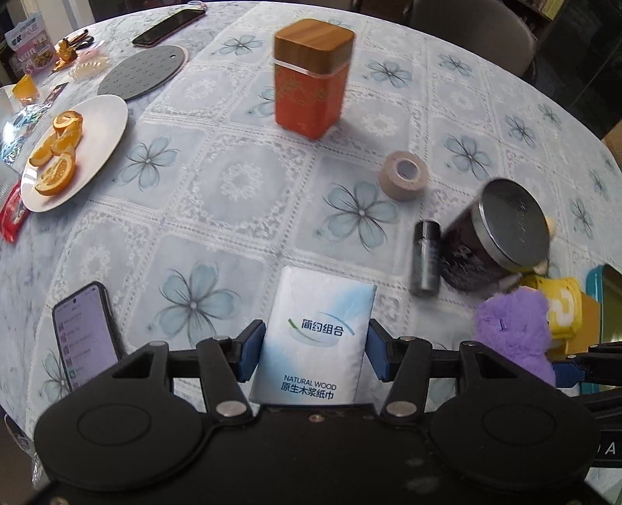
How far from the camera would you say the point at 217,361 is?
[A] 8.3 cm
[B] 14.3 cm
Answer:
A
What's the range from the camera to the point at 259,90?
[A] 35.5 cm
[B] 22.9 cm
[C] 14.8 cm
Answer:
A
depth of the point at 266,117
[A] 17.3 cm
[B] 33.7 cm
Answer:
B
Length of the straight line joining the point at 445,242 and the point at 430,96?
[A] 13.2 cm
[B] 27.6 cm
Answer:
B
In this image, which is closer: the point at 534,328 or the point at 430,96?
[A] the point at 430,96
[B] the point at 534,328
Answer:
B
What distance is the point at 152,301 from the camera at?
[A] 44.5 cm
[B] 24.8 cm
Answer:
B
distance camera the point at 445,242
[A] 39.4 cm
[B] 26.8 cm
Answer:
B
